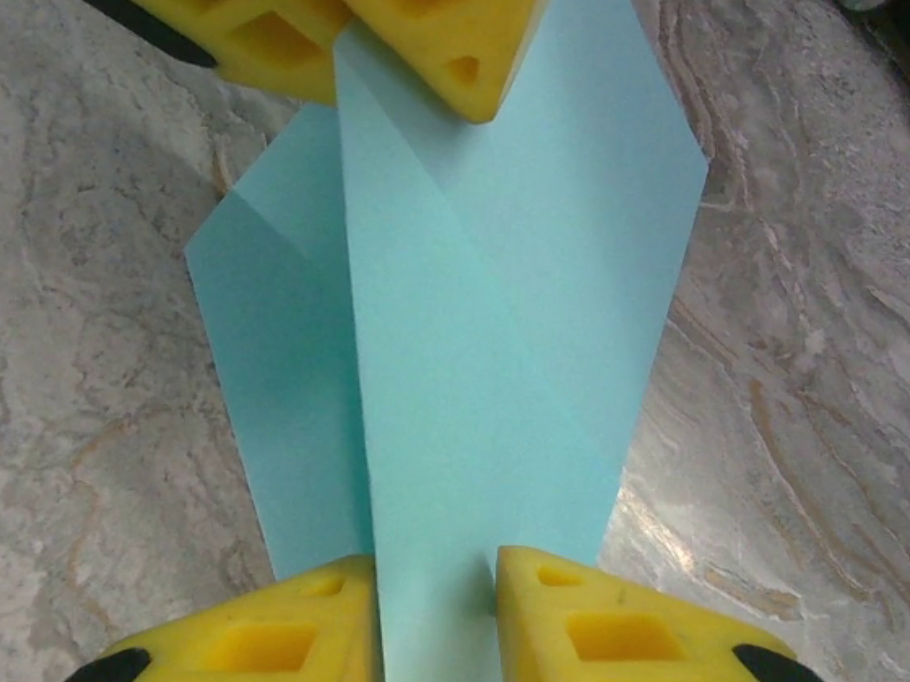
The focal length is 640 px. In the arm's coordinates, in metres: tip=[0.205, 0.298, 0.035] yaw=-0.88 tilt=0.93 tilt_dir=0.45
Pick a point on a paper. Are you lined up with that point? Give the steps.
Paper: at (569, 255)
Where the gripper would land if lowered straight down: (443, 581)
Error right in the picture ≈ 0.028 m
Error up in the picture ≈ 0.060 m
Picture right, in the arm's axes = (cos(yaw), sin(yaw)) = (cos(-0.88), sin(-0.88)) = (0.637, -0.771)
Picture up, in the arm's axes = (-sin(yaw), cos(yaw)) = (0.771, 0.637)
Move = error right × picture right + error up × picture up = 0.028 × (0.637, -0.771) + 0.060 × (0.771, 0.637) = (0.064, 0.017) m
New position = tip + move = (0.205, 0.298) + (0.064, 0.017) = (0.269, 0.315) m
Length of the move = √(0.064² + 0.017²) = 0.066 m
Lined up (within 0.02 m)? 0.066 ≥ 0.02, so no
